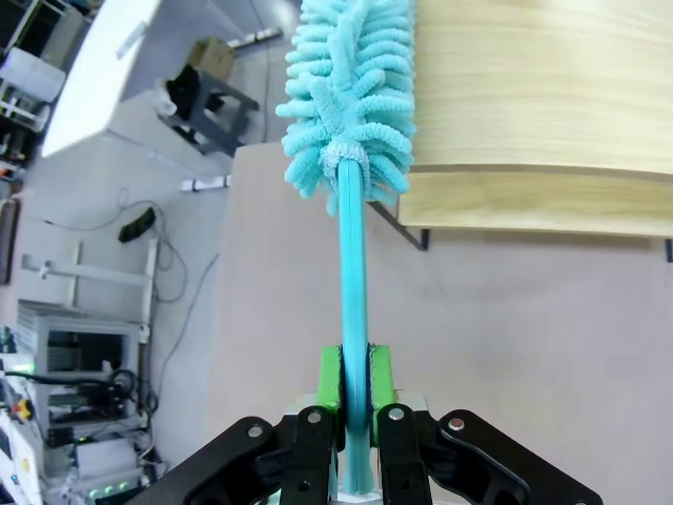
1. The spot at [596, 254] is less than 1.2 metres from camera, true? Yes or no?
yes
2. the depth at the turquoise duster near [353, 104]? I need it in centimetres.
16.1 centimetres
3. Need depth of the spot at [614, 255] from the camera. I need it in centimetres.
46.5 centimetres
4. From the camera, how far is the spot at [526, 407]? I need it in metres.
0.484 metres
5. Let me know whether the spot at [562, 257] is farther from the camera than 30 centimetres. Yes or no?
yes
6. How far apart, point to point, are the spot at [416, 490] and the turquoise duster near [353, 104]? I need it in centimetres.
15.0 centimetres
